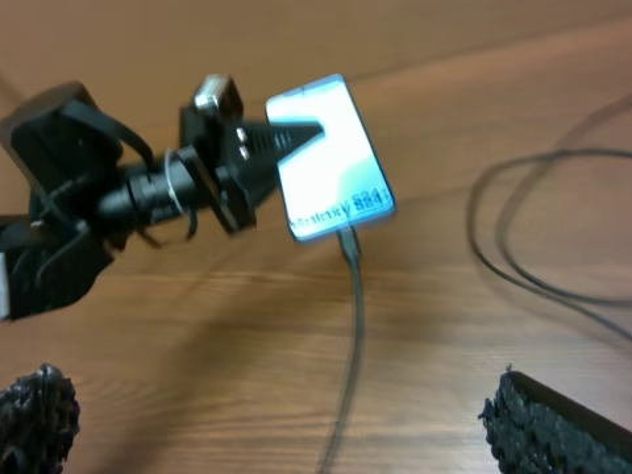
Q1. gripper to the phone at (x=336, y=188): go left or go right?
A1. right

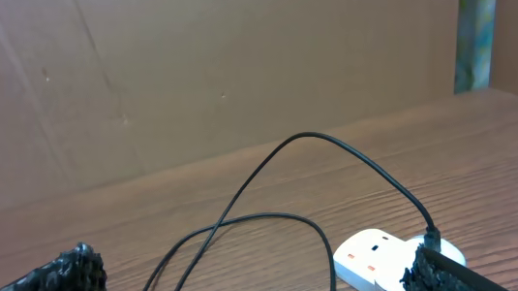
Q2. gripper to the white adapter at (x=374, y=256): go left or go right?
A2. right

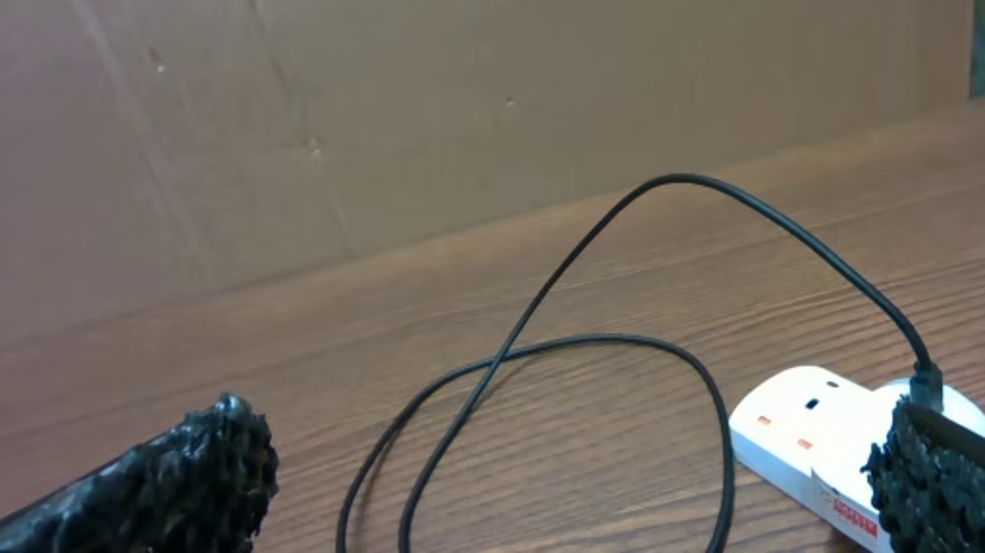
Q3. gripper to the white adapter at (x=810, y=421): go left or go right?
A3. right

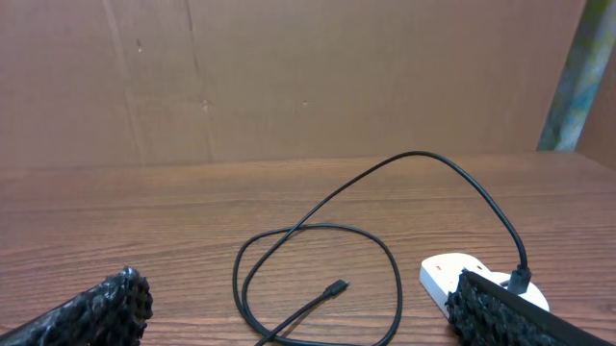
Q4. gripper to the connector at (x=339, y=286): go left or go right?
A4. right

